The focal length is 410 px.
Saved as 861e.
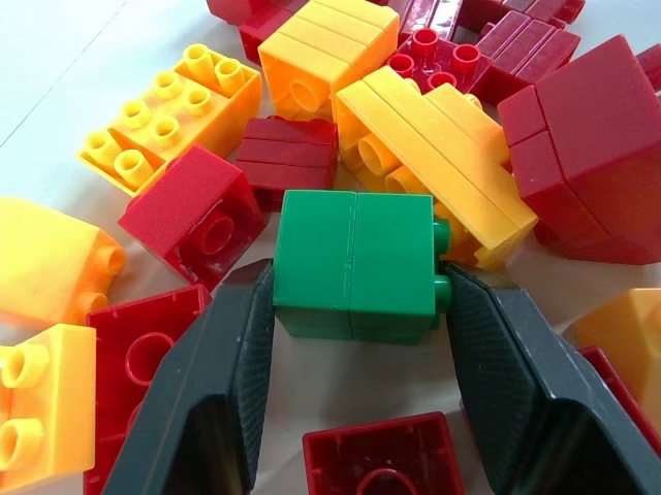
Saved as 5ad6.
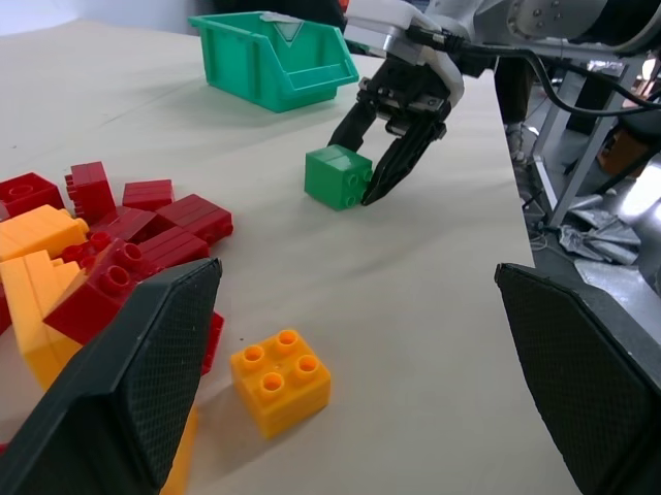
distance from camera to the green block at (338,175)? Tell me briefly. That's 28 centimeters.
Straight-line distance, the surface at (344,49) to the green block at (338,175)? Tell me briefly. I get 26 centimeters.
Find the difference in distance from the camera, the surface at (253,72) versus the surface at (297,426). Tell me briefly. The surface at (253,72) sits 28 centimeters further back.
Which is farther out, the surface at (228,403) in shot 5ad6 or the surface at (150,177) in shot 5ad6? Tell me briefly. The surface at (150,177) in shot 5ad6 is farther.
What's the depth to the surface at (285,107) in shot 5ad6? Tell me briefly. I'd estimate 44 centimeters.
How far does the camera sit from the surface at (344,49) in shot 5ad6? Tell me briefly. Looks like 47 centimeters.
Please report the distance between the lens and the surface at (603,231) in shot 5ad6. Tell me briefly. 143 centimeters.
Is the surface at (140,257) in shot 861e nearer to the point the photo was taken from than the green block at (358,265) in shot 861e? No
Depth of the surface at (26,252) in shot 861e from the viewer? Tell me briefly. It's 11 centimeters away.
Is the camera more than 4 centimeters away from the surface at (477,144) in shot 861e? Yes
